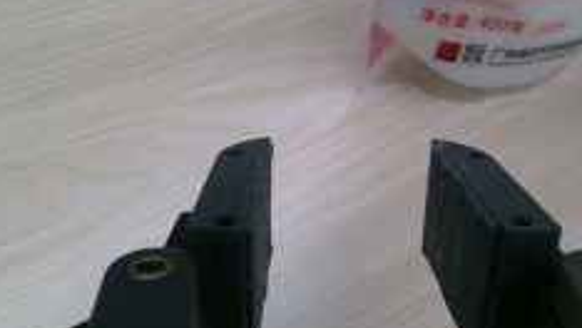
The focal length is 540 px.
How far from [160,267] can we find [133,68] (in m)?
0.156

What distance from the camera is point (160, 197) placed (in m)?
0.178

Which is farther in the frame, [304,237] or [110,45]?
[110,45]

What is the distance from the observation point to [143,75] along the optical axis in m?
0.214

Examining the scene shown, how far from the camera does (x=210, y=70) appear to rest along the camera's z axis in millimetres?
219

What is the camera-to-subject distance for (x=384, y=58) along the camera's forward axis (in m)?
0.210

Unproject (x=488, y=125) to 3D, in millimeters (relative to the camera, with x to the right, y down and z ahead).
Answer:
(78, -15, 209)

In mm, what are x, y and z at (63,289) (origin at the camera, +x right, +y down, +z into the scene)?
(-65, 36, 156)

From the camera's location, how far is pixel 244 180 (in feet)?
0.308

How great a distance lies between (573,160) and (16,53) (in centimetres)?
21.9

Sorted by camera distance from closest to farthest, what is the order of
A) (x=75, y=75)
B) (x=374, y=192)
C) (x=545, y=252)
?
(x=545, y=252), (x=374, y=192), (x=75, y=75)

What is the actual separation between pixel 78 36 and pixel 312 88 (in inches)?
3.88

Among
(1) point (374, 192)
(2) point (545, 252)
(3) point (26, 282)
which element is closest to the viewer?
(2) point (545, 252)

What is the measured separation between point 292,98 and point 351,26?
2.17 inches

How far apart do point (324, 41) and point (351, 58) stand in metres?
0.016

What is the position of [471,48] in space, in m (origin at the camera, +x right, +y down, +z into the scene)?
(0.066, -0.042, 0.197)

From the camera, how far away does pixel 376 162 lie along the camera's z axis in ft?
0.635

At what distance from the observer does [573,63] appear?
9.37 inches

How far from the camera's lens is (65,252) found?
0.537 feet

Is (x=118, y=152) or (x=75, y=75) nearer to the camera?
(x=118, y=152)

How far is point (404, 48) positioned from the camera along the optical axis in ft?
0.666

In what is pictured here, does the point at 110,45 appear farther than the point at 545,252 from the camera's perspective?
Yes

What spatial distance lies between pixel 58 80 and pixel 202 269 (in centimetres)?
15.7
